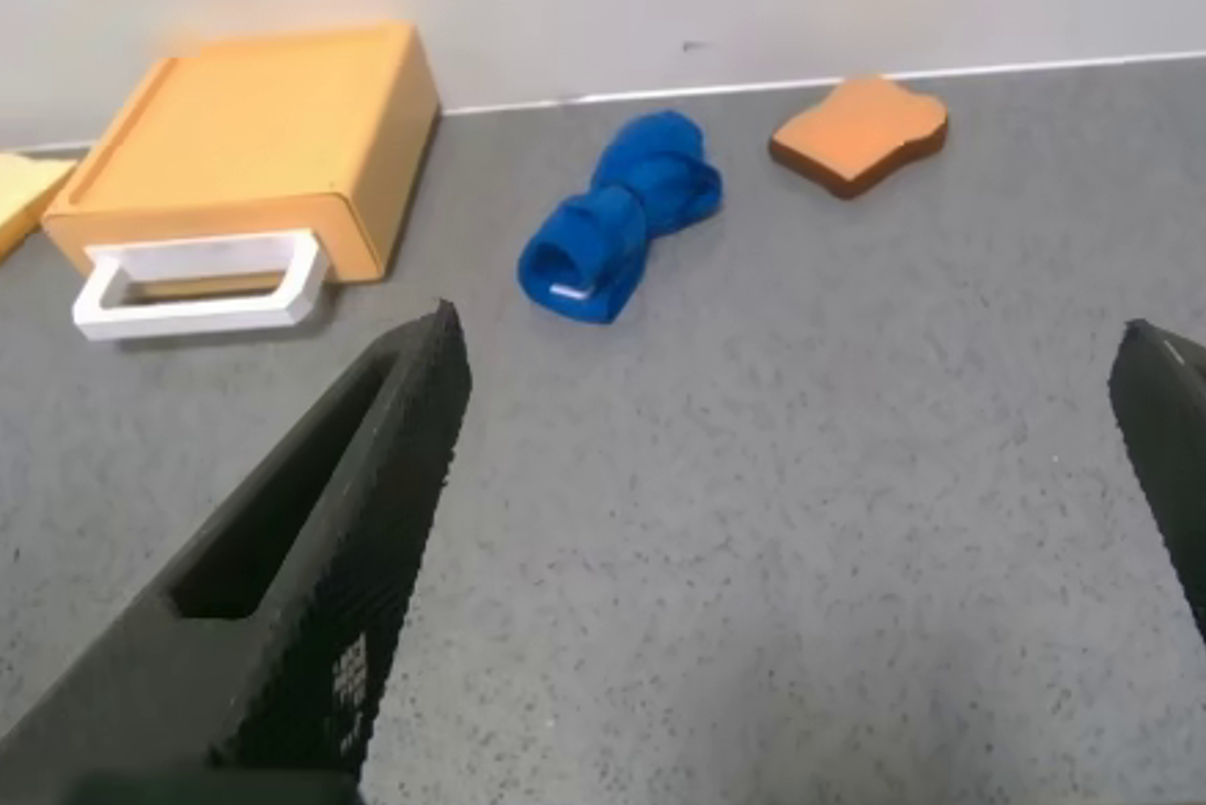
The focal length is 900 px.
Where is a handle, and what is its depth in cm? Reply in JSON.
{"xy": [267, 251], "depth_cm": 56.6}
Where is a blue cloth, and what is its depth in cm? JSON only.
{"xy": [652, 196], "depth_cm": 58.7}
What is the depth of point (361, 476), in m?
0.089
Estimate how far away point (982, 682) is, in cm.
39.8
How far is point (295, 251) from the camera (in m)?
0.565
